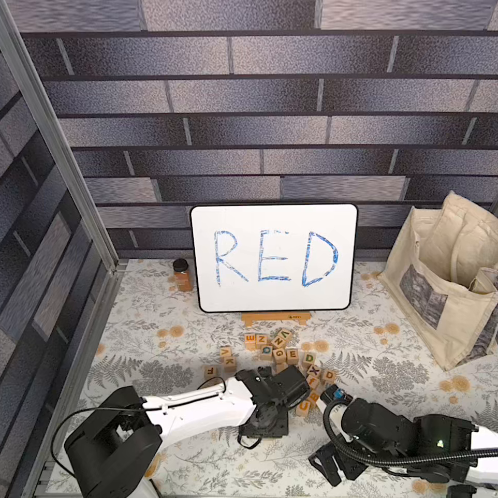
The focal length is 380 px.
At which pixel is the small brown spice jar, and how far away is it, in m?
(182, 276), 1.101 m
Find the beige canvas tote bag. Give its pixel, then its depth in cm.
(447, 269), 105.4 cm
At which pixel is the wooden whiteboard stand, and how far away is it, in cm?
(248, 317), 105.8 cm
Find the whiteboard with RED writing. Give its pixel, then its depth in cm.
(248, 258), 97.9 cm
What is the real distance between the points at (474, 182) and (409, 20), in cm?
47.5
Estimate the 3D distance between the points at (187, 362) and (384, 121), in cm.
79.6
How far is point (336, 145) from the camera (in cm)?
97.6
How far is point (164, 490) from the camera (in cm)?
80.7
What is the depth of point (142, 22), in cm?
76.3
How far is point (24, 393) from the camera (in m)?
0.839
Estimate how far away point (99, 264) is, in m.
1.222
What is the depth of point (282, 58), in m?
0.826
